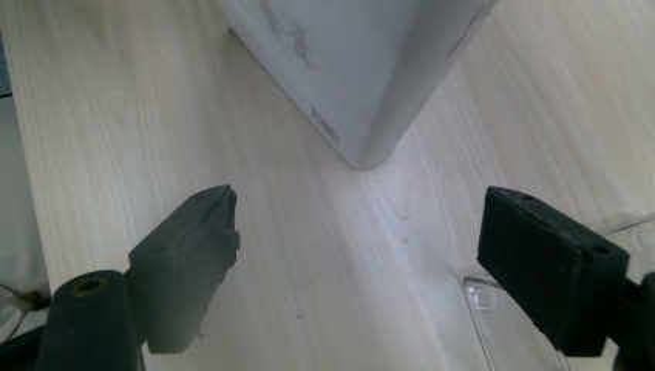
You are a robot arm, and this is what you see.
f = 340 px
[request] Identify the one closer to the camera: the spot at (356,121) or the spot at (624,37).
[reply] The spot at (356,121).
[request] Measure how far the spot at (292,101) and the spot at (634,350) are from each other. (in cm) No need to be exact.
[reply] 22cm.
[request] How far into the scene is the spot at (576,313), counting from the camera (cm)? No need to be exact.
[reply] 7cm.
